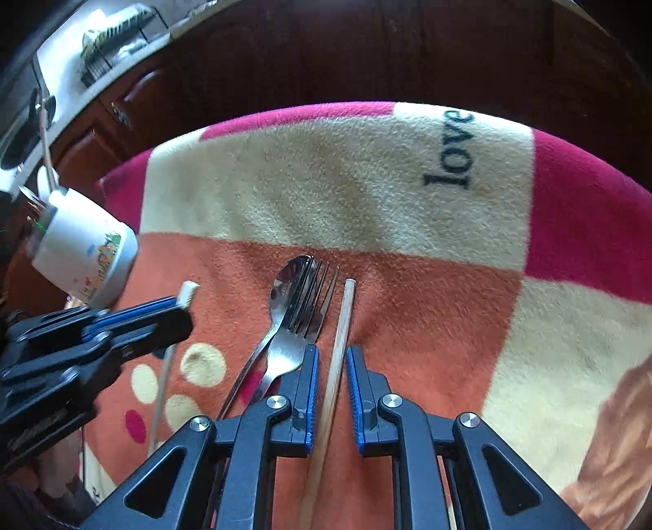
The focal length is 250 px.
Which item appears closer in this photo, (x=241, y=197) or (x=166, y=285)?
(x=241, y=197)

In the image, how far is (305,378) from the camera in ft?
0.310

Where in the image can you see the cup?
(85, 253)

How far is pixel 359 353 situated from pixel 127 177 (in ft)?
1.122

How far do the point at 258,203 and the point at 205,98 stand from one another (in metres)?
1.015

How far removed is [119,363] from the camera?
0.248ft

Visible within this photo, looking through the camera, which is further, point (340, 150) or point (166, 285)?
point (166, 285)

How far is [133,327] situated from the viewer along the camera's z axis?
0.286 feet

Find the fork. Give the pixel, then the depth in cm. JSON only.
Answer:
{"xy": [309, 306], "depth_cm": 13.7}

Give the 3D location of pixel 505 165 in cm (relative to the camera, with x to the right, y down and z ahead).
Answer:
(9.4, -6.6, 9.6)

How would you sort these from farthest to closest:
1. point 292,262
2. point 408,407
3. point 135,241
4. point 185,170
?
1. point 135,241
2. point 185,170
3. point 292,262
4. point 408,407

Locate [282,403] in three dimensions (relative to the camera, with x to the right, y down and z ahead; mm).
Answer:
(-15, 38, 77)

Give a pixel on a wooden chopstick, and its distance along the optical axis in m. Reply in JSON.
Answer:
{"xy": [341, 326], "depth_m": 0.127}

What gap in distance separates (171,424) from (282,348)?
104 mm

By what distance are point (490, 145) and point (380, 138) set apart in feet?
0.205

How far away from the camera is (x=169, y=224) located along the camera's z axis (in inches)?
7.70

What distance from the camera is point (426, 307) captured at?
0.118 meters

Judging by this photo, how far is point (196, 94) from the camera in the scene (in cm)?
67.9

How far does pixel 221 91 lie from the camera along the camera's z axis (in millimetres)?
689

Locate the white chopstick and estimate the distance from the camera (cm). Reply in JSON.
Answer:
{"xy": [188, 292], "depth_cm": 11.5}

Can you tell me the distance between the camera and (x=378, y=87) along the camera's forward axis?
578 mm
